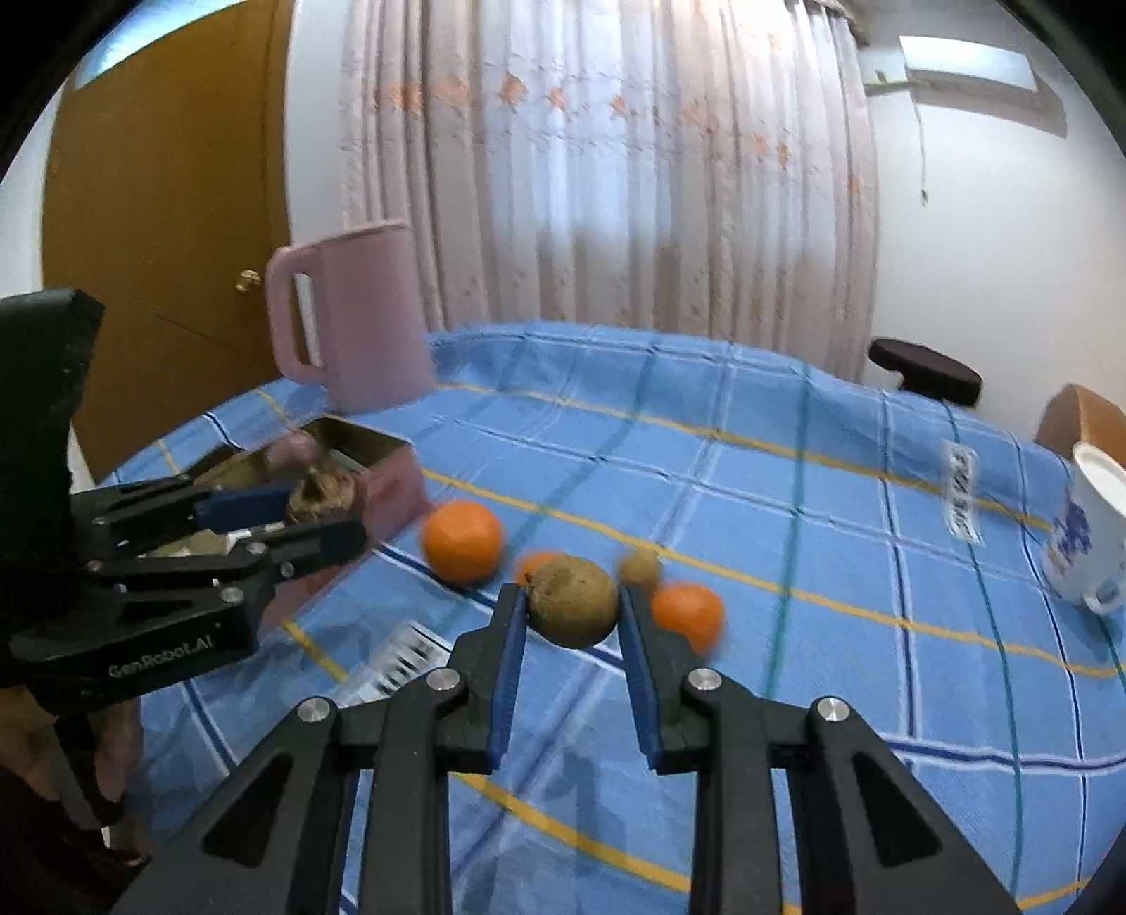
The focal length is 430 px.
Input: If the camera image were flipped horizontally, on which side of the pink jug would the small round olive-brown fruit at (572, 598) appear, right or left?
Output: left
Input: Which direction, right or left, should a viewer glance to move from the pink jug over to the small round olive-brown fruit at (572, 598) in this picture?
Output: right
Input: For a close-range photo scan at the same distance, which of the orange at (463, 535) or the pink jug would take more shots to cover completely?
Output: the pink jug
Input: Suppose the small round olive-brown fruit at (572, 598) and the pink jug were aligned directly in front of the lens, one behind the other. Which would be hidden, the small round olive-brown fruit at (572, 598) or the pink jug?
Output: the pink jug
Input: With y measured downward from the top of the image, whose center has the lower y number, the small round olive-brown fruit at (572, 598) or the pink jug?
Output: the pink jug
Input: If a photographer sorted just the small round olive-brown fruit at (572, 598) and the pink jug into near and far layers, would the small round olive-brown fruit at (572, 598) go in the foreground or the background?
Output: the foreground
